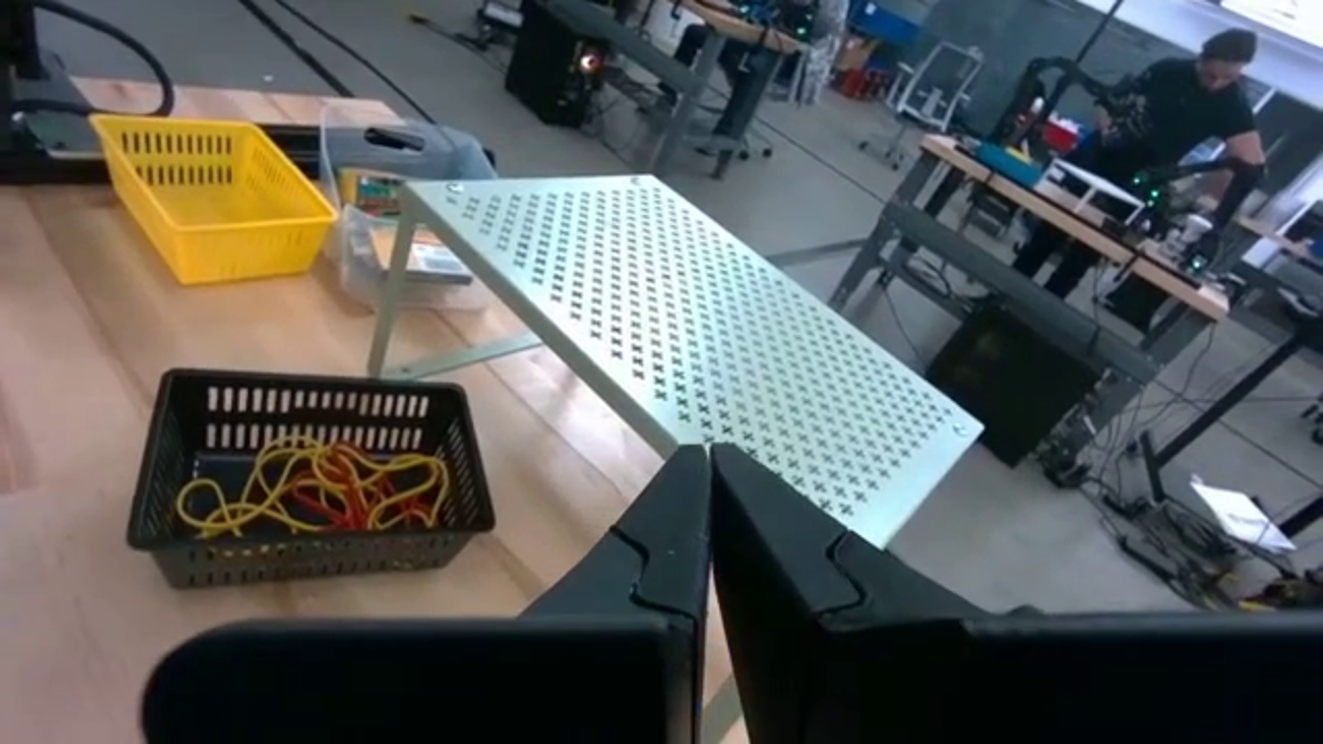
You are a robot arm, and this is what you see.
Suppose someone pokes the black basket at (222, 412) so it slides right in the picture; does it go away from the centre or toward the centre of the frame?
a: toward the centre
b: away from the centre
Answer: a
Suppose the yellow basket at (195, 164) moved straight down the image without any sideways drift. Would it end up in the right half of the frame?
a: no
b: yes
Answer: a
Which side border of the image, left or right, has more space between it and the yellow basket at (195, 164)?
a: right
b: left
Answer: a
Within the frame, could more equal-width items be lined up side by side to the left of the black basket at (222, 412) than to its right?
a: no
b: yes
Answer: a
